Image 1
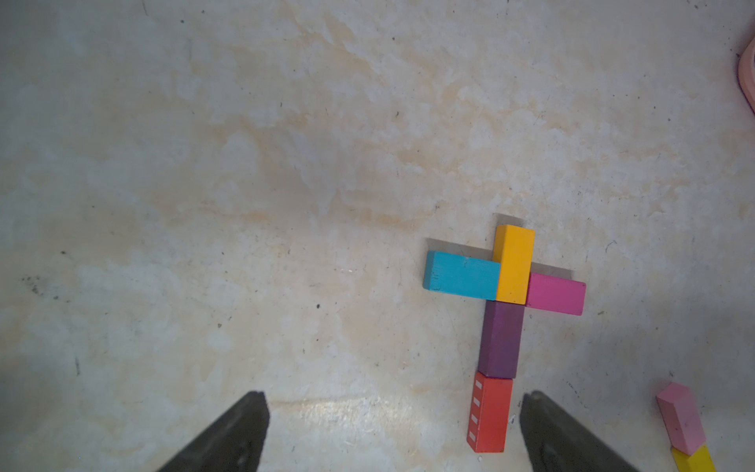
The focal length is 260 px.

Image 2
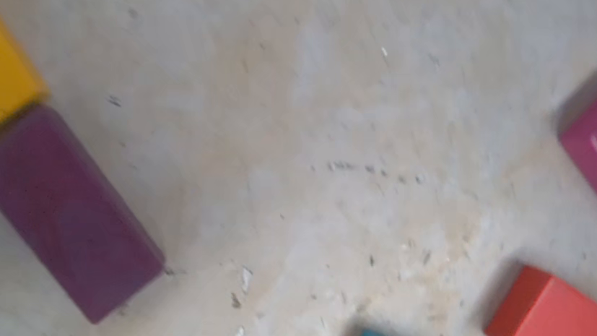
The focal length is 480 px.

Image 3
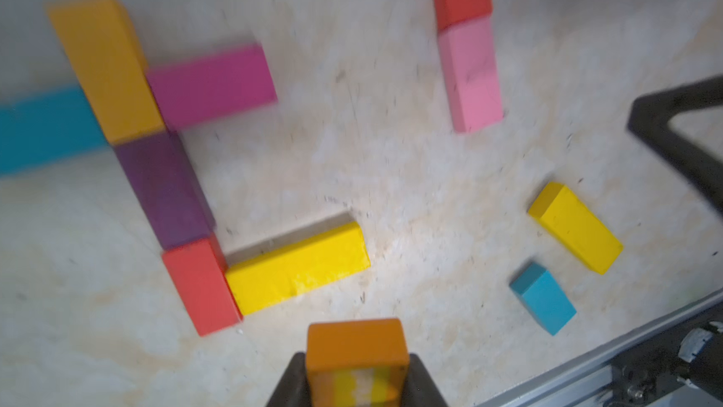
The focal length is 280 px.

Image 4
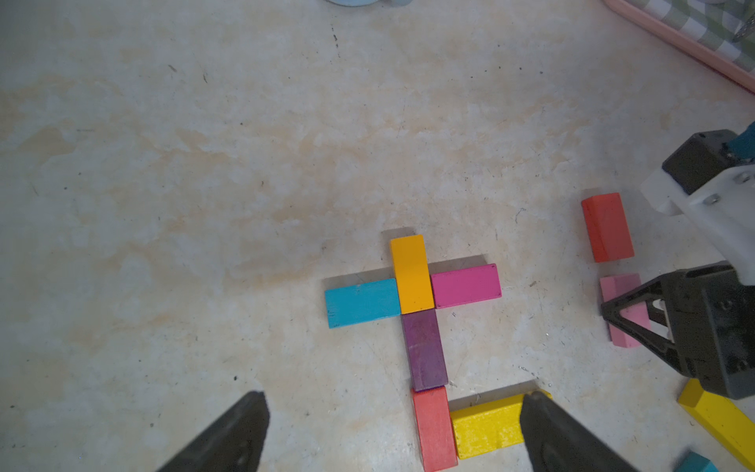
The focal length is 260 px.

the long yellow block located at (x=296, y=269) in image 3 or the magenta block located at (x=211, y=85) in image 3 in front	The magenta block
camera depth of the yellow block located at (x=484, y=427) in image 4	214 mm
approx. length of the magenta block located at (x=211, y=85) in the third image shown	59 mm
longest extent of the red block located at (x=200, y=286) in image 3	57 mm
